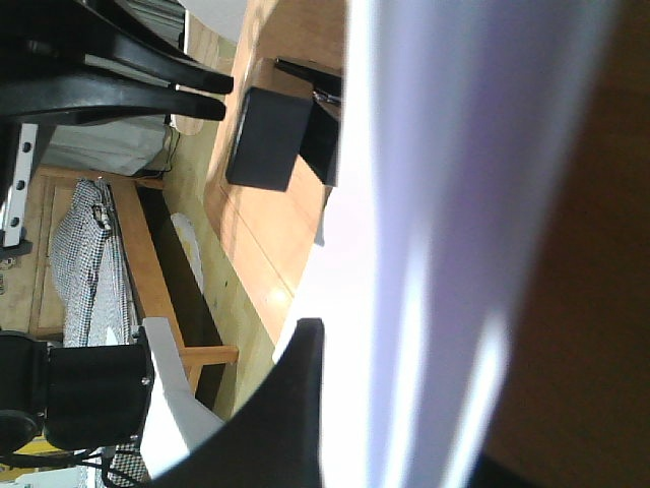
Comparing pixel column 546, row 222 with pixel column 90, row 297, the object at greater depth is pixel column 90, row 297.
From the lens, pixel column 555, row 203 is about 13.5 cm away.
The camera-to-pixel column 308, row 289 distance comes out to 28.0 cm.
